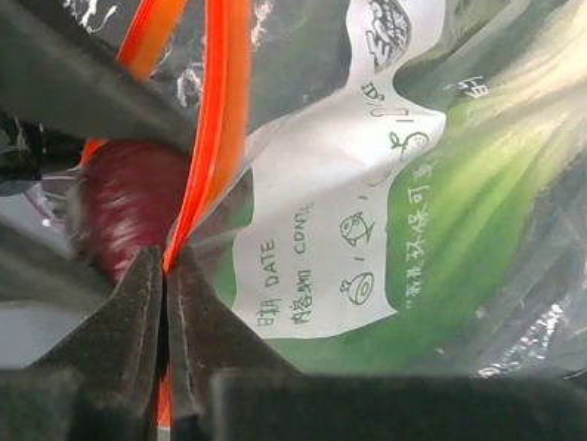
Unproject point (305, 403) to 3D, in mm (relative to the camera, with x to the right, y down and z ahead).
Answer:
(0, 10, 35)

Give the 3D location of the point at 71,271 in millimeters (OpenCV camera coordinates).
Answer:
(-55, 13, 153)

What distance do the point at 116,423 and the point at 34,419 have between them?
0.49 inches

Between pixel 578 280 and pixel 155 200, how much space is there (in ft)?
0.781

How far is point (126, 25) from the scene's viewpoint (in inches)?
19.12

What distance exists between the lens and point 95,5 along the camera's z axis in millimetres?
500

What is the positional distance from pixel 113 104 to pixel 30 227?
1.652ft

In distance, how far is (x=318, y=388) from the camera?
0.036 metres

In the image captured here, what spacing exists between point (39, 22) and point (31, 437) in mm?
154

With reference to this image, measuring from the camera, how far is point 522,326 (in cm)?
33.5

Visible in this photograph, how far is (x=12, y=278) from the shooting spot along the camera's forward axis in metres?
0.156

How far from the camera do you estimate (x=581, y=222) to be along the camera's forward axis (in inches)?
12.70

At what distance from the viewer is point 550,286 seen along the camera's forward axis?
331mm

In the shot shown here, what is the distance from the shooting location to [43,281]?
0.501ft

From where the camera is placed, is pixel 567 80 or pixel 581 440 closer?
pixel 581 440

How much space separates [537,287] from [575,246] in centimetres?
2.6

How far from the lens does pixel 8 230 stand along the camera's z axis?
14.5cm

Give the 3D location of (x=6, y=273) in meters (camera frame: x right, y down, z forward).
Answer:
(-0.072, 0.014, 0.152)
